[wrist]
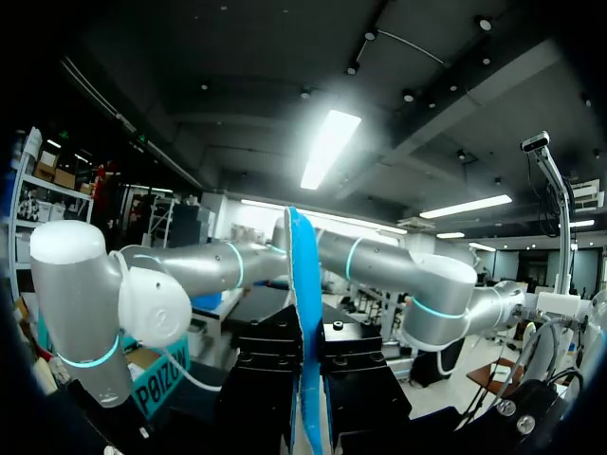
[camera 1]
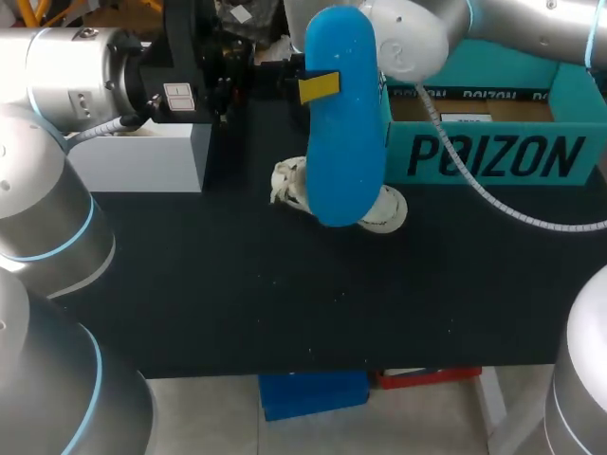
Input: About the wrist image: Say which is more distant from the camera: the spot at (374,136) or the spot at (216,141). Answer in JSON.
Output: {"value": "spot at (216,141)"}
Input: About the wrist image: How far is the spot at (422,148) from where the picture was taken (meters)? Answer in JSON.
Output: {"value_m": 2.49}
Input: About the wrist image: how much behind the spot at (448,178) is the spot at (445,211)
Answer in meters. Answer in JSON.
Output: {"value_m": 0.56}
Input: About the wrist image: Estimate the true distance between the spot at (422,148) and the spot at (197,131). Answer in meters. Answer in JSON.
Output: {"value_m": 3.84}
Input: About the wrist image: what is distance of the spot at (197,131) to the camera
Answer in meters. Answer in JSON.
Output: {"value_m": 2.89}
